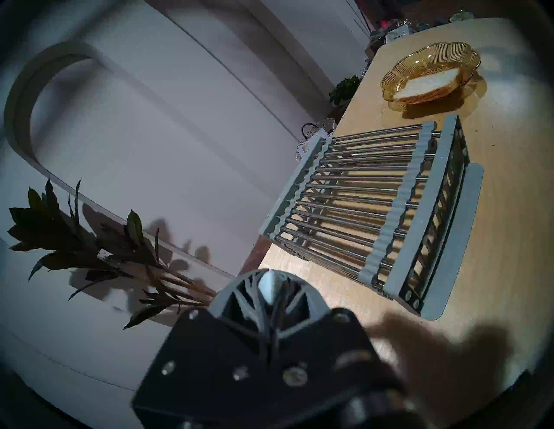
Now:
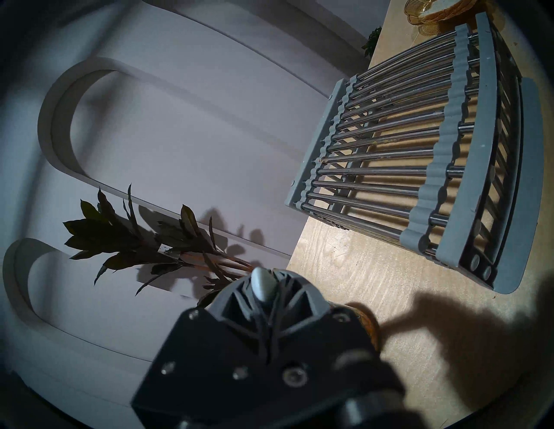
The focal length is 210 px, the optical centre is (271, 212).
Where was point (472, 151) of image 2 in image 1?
[414, 223]
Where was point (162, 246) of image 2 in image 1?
[102, 251]
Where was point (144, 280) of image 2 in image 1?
[77, 285]
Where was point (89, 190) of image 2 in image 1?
[39, 178]
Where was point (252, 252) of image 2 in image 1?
[196, 269]
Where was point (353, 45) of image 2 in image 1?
[320, 88]
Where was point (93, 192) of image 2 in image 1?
[42, 182]
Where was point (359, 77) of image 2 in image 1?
[334, 140]
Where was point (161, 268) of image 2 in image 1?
[98, 274]
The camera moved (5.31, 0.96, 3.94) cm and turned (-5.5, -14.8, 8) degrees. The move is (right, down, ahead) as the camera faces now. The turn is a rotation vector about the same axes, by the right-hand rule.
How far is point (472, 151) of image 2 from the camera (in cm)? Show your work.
Match in image 1: (414, 223)
Lens distortion: too large to triangulate
Estimated depth ~ 10.3 cm
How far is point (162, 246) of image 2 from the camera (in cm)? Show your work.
Match in image 1: (102, 251)
Lens distortion: too large to triangulate
Estimated depth ~ 121.1 cm
